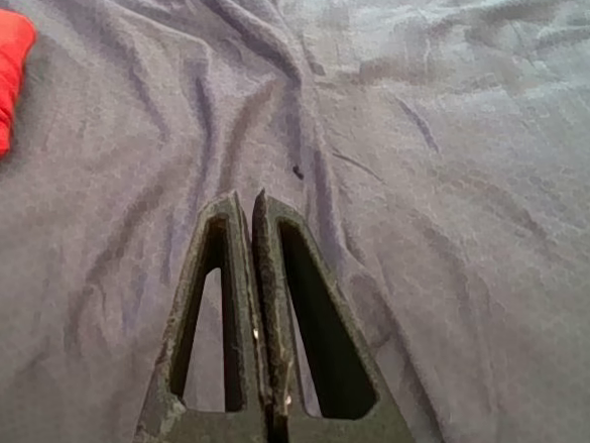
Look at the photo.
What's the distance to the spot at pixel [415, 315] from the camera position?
29.4 centimetres

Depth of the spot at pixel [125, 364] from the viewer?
28.1 centimetres

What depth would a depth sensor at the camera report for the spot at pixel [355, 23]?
49.2 centimetres

